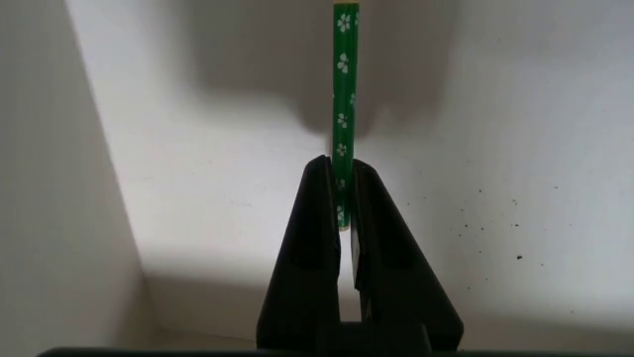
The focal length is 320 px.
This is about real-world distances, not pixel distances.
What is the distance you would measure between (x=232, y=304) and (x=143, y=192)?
90 millimetres

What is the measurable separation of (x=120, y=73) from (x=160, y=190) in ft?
0.185

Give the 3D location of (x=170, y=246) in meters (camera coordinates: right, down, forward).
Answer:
(-0.080, 0.038, 0.178)

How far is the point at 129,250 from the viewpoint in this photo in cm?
17.4

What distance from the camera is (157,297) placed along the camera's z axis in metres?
0.203

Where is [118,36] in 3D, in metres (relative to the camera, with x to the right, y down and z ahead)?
(-0.073, -0.053, 0.119)

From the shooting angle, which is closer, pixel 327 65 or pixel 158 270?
pixel 327 65

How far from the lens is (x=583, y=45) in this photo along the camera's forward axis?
0.117 meters

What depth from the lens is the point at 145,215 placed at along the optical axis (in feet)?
0.548

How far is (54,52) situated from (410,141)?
0.139m

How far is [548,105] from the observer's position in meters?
0.128

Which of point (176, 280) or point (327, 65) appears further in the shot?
point (176, 280)

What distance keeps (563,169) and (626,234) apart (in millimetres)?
54

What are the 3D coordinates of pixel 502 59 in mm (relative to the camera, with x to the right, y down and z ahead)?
(71, -45, 121)

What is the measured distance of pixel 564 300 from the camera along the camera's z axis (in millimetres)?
181

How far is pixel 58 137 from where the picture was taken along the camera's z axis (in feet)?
0.401

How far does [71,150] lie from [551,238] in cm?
22.1

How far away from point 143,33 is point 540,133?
0.162m

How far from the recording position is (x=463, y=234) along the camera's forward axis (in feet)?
0.528

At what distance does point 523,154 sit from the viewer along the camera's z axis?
0.456 feet
